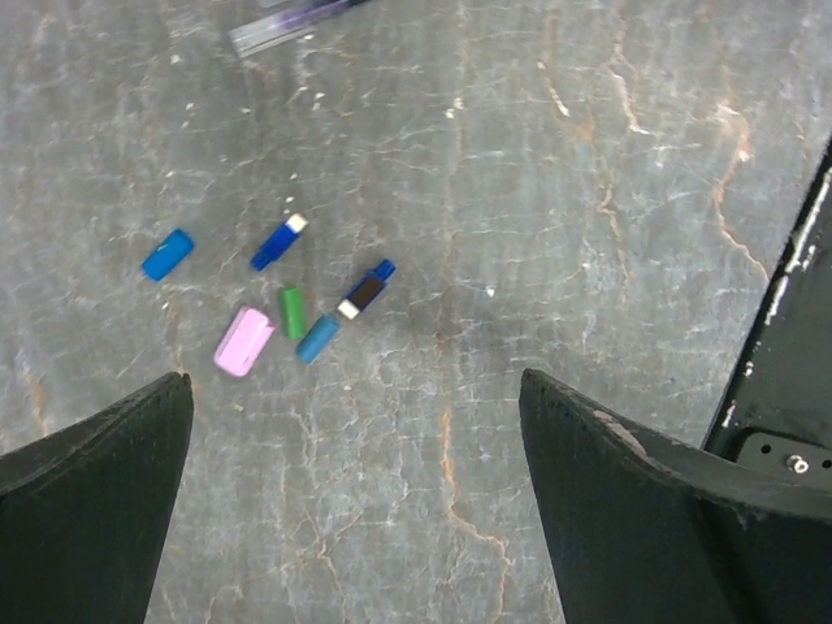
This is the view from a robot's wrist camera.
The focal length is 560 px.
Please check if the fingers are aligned to the wide lilac pen at (250, 42) within 30 millimetres. Return a boolean.
Answer: False
How much reach is still needed along the approach axis to get level with the wide lilac pen at (250, 42)? A rough figure will do.
Answer: 231 millimetres.
